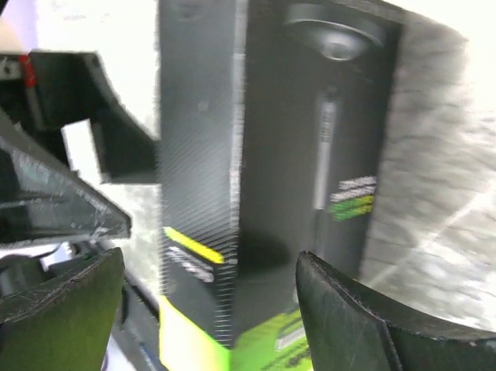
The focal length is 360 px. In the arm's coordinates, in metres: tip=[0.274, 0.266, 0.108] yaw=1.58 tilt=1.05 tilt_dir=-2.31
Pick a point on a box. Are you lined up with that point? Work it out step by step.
Box: pixel (277, 84)
Spot straight below the gripper: (207, 257)
Error right in the picture ~ 0.027 m
Error up in the picture ~ 0.067 m
Picture right, in the arm's axes = (cos(yaw), sin(yaw)) = (cos(1.58), sin(1.58)) = (-0.009, 1.000)
Picture up, in the arm's axes = (-sin(yaw), cos(yaw)) = (-1.000, -0.009)
Move = error right * picture right + error up * picture up = 0.027 * (-0.009, 1.000) + 0.067 * (-1.000, -0.009) = (-0.067, 0.026) m
Target = tip + move = (0.274, 0.266) + (-0.067, 0.026) = (0.207, 0.292) m
Length of the move = sqrt((-0.067)**2 + 0.026**2) = 0.072 m
Lined up (within 0.02 m)? 0.072 >= 0.02, so no
